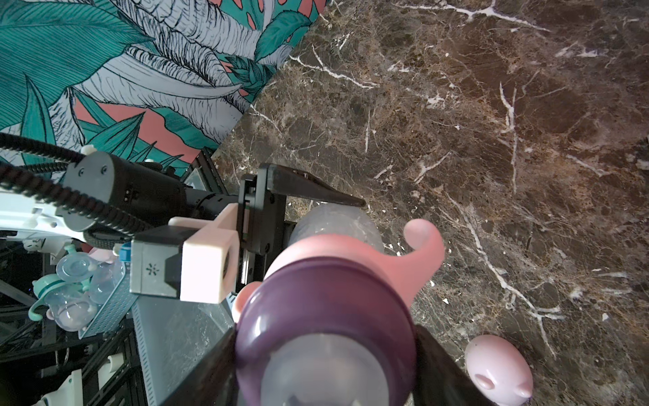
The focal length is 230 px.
depth of the surface at (440,360) = 6.6 centimeters.
the surface at (299,91) depth (from camera) = 56.4 centimeters.
Distance (the surface at (197,231), the surface at (440,360)) = 12.7 centimeters.
more distant of the surface at (279,16) / the surface at (447,177) = The surface at (279,16).
